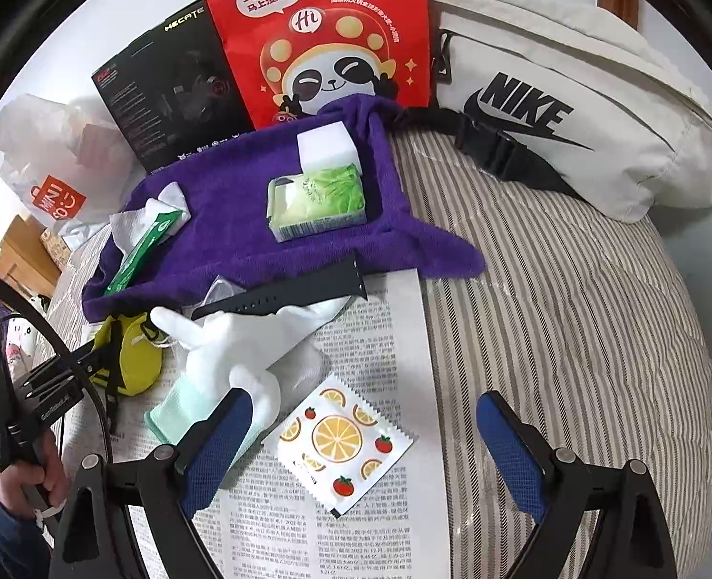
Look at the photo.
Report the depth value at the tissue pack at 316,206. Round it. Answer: 21 centimeters.
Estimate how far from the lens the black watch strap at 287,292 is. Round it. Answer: 19 centimeters.
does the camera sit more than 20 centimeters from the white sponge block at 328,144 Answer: Yes.
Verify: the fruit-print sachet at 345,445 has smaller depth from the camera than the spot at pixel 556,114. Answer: Yes.
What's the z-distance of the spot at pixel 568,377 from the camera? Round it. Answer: 14 centimeters.
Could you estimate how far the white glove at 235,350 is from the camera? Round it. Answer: 15 centimeters.
